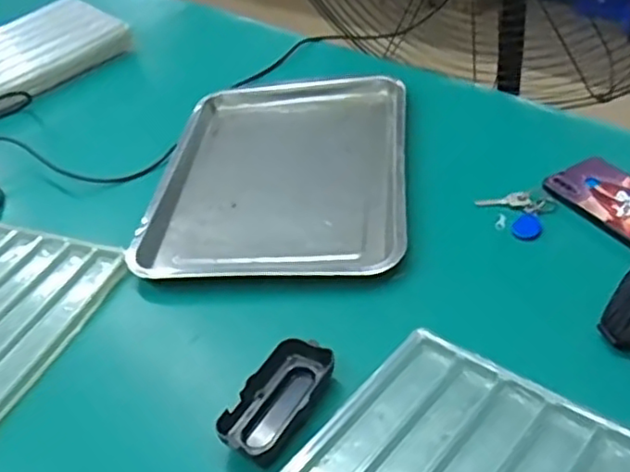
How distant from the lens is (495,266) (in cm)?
65.0

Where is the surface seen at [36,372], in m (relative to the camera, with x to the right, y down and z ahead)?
(-0.255, 0.125, 0.598)

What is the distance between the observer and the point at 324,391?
1.780 ft

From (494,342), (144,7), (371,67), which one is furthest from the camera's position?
(144,7)

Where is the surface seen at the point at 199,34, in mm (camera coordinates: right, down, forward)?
(-205, -359, 1170)

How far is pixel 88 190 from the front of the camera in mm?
833

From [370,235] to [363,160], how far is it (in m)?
0.137

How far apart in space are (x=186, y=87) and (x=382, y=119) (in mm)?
459

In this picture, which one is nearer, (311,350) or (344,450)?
(344,450)

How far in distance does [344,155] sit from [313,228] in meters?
0.139

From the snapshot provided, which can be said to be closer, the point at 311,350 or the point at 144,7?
the point at 311,350

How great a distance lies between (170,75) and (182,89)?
0.032 metres

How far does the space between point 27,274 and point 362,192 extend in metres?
0.370

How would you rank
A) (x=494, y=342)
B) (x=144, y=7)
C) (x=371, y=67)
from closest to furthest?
(x=494, y=342)
(x=371, y=67)
(x=144, y=7)

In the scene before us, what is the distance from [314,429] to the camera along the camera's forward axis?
51.9 cm

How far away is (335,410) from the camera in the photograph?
53.1 cm

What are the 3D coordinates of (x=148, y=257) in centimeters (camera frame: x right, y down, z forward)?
(-17.3, 2.3, 68.1)

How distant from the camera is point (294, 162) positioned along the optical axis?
80.8 cm

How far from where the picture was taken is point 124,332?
63.9 cm

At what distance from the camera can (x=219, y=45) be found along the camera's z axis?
1.153 m

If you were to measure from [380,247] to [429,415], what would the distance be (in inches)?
7.87

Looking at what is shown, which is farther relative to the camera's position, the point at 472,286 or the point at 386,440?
the point at 472,286

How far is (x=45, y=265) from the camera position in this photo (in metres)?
0.695
